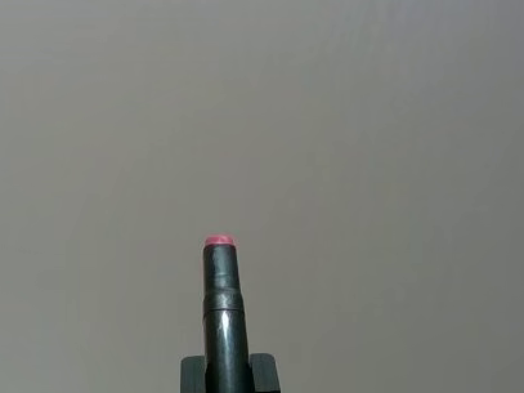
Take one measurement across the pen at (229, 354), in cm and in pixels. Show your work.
Actual size ≈ 1.3 cm
Endpoints: (204, 355), (248, 354)
Size in the image = sqrt((248 - 204)^2 + (355 - 354)^2) = 44 px
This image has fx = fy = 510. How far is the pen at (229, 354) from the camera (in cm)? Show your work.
Depth = focal length * actual size / size in the image = 510 * 1.3 / 44 = 15.1 cm
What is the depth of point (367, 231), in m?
0.261
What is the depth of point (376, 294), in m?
0.260
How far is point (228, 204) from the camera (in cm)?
28.6
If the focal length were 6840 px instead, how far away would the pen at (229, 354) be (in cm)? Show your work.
Depth = focal length * actual size / size in the image = 6840 * 1.3 / 44 = 202.1 cm
